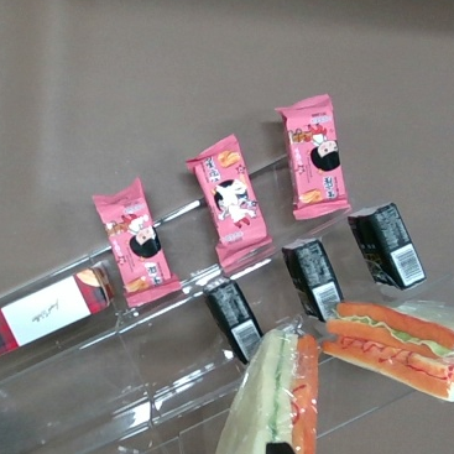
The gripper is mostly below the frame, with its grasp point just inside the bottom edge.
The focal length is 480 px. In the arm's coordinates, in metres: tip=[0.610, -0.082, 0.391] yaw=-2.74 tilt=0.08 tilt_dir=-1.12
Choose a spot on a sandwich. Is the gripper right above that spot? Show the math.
Sandwich: pixel (415, 345)
Spot straight below the gripper: (155, 316)
Gap right in the picture ≈ 0.182 m
Gap up in the picture ≈ 0.000 m
Picture right, in the arm's axes = (cos(yaw), sin(yaw)) = (cos(-2.74), sin(-2.74)) = (-0.920, -0.391)
Picture up, in the arm's axes = (-sin(yaw), cos(yaw)) = (0.391, -0.920)
Move = gap right · picture right + gap up · picture up = 0.182 · (-0.920, -0.391) + 0.000 · (0.391, -0.920) = (-0.167, -0.071) m
New position = tip + move = (0.610, -0.082) + (-0.167, -0.071) = (0.443, -0.153) m
Distance to move = √((-0.167)² + (-0.071)²) = 0.181 m
Lined up (within 0.02 m)? 0.181 ≥ 0.02, so no
